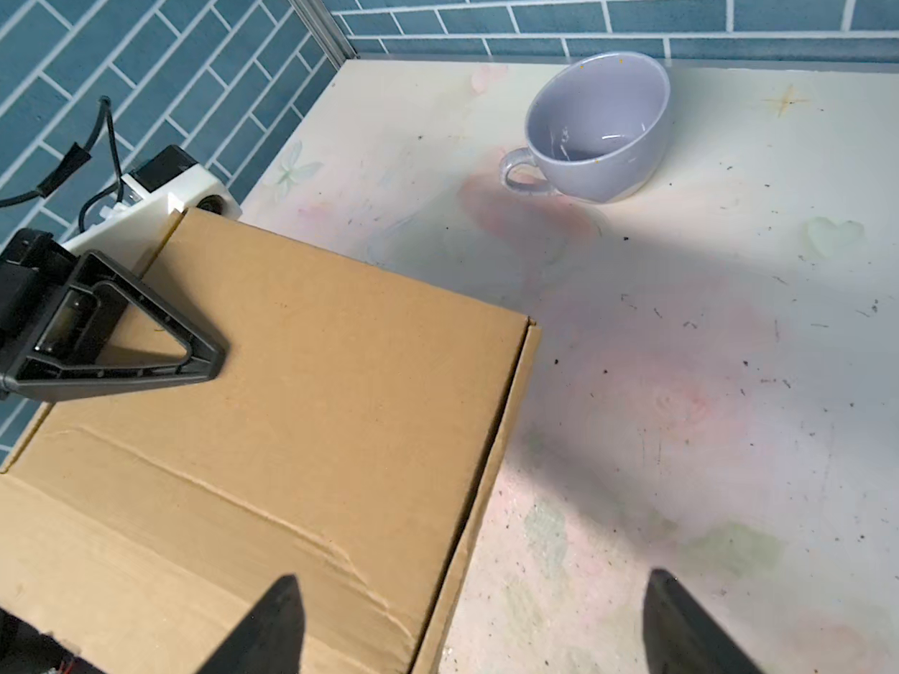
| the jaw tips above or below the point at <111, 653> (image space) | Above. |
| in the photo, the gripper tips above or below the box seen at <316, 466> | Below. |
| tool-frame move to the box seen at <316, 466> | Left 6 cm / down 5 cm / forward 9 cm. |
